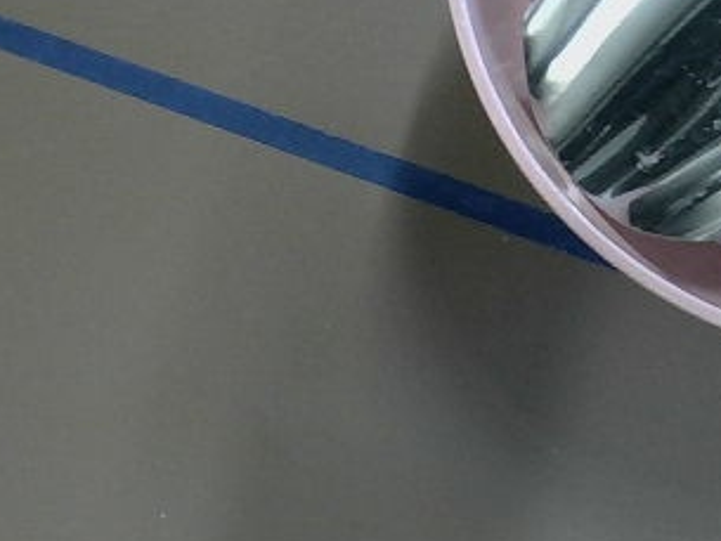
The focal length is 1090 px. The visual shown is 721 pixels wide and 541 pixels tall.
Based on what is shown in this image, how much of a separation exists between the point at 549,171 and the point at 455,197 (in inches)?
3.53

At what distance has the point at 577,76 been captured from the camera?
0.876 ft

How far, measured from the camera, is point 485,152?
338mm

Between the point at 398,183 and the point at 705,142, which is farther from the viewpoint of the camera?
the point at 398,183

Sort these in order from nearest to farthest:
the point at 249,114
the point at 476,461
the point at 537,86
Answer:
the point at 537,86, the point at 476,461, the point at 249,114

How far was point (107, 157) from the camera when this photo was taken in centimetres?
35.8

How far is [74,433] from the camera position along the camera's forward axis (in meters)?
0.352

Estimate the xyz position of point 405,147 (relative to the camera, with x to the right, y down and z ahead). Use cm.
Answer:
(1.4, -3.8, 34.2)

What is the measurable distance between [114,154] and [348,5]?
3.45 inches

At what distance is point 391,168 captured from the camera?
34.2 centimetres

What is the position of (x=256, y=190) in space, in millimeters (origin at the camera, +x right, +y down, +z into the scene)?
(-32, -25, 349)

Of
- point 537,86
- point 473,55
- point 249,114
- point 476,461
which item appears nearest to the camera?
point 473,55

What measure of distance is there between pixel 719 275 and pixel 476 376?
8.7 cm

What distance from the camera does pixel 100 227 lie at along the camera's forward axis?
1.170 ft

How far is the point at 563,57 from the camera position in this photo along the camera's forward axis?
0.267 meters

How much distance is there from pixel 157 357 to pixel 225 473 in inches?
1.67

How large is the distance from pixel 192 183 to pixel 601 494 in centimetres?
16.0

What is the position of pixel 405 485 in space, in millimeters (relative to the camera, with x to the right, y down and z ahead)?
(14, 66, 332)

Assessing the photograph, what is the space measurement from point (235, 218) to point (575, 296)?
0.109 m

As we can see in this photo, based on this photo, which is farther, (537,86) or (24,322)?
(24,322)

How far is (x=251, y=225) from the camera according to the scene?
1.142ft

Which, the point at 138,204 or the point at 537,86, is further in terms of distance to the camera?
the point at 138,204

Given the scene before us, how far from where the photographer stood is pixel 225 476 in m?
0.342
